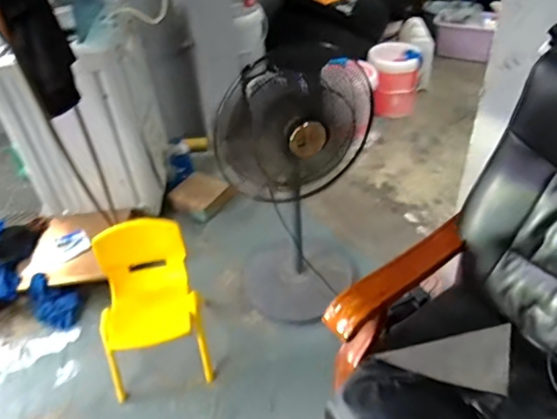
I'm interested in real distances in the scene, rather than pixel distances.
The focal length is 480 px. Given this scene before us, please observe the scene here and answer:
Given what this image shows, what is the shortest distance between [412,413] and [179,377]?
923mm

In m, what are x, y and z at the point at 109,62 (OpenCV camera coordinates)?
(-0.602, -0.524, 1.727)

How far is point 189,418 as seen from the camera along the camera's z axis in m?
1.54

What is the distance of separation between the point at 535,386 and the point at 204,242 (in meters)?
1.48

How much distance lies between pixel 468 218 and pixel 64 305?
4.812 ft

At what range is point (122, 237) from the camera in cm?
162.2

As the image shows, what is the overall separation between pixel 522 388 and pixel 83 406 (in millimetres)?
1281

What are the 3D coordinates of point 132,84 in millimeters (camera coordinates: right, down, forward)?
(-580, -496, 1924)

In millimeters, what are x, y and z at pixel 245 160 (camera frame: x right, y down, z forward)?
(-95, -142, 1387)

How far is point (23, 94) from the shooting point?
5.677 feet

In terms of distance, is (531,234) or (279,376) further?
(279,376)

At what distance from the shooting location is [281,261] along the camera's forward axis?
1940 mm

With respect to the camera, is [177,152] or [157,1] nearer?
[157,1]

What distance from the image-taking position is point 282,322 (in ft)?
6.05

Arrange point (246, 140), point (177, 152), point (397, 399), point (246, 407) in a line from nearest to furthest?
point (397, 399) → point (246, 140) → point (246, 407) → point (177, 152)

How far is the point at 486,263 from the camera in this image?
119.6 centimetres

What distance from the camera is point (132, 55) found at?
193.4 cm

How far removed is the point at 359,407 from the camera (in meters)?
1.09

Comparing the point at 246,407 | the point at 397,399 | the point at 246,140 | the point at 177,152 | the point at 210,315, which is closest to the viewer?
the point at 397,399

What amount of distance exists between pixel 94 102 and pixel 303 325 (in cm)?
112.8

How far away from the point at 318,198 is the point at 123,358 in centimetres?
116.4

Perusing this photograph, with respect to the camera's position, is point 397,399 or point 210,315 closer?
point 397,399

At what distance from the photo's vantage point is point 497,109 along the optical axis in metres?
1.26
